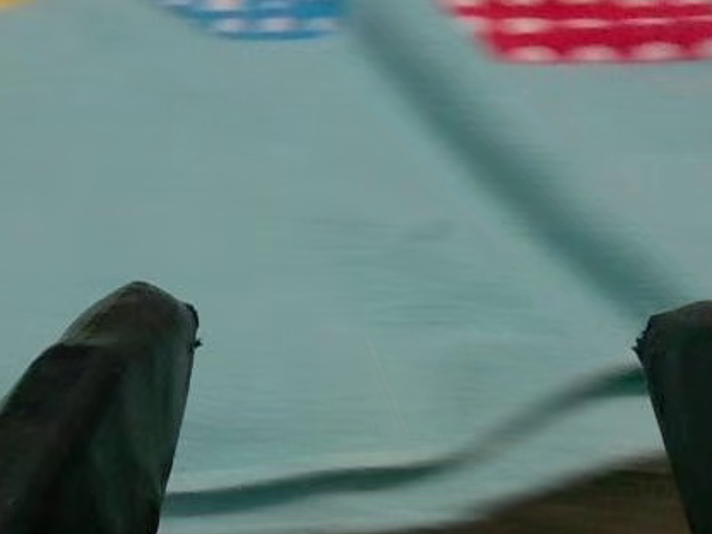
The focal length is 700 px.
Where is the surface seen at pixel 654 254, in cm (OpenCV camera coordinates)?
(9.3, -0.4, 21.7)

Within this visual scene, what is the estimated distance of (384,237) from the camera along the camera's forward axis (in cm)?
22.0

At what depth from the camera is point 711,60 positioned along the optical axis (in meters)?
0.303

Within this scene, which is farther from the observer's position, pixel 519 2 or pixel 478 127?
pixel 519 2

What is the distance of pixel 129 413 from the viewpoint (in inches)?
2.90

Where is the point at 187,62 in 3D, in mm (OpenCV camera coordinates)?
(-72, -87, 300)

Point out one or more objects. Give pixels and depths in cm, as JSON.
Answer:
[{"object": "hem", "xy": [536, 420], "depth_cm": 17.4}]

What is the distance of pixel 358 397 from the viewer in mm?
179

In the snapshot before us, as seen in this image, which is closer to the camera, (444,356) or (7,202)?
(444,356)

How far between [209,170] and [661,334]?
18.2 centimetres

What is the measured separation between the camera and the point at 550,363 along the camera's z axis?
0.185 m

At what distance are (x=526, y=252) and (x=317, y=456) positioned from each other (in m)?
0.093

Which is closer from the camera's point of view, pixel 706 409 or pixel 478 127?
pixel 706 409

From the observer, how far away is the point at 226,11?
13.01 inches

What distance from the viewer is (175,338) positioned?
93 mm

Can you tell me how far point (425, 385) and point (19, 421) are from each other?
0.425ft

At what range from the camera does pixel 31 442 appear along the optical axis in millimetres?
61

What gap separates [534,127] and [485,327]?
0.337ft
